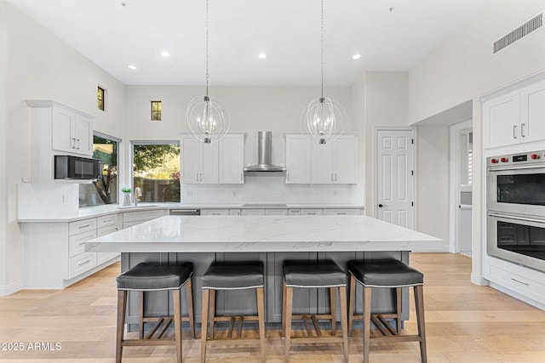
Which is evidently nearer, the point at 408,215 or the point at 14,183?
the point at 14,183

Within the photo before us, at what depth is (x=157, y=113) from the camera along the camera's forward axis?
19.4 ft

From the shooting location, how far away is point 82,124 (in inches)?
159

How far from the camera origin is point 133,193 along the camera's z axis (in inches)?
234

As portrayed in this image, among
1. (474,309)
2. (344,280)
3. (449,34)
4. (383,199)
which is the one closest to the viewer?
(344,280)

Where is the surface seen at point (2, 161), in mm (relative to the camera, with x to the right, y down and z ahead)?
(-2885, -210, 3230)

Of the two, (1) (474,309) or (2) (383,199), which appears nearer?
(1) (474,309)

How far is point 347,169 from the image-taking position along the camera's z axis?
5.65 metres

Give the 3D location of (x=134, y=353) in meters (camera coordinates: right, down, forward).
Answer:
(-1.01, 1.26, 2.22)

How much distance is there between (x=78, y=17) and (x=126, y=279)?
327cm

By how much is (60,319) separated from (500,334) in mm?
3815

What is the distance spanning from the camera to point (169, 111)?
19.3 ft

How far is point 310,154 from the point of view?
560cm

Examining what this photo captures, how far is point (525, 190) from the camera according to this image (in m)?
2.99

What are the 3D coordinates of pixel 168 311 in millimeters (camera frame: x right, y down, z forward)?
(-834, 1041, 2412)

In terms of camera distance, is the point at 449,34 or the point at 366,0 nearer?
the point at 366,0

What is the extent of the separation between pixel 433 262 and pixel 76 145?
541 centimetres

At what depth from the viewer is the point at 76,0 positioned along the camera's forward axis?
3.21m

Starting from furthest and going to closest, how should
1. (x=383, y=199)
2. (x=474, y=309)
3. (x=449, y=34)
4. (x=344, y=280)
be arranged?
(x=383, y=199), (x=449, y=34), (x=474, y=309), (x=344, y=280)

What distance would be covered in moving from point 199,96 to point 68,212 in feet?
10.00

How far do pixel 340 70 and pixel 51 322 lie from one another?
501 cm

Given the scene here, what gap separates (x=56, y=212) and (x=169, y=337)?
8.08 ft

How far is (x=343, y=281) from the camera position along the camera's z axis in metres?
2.00
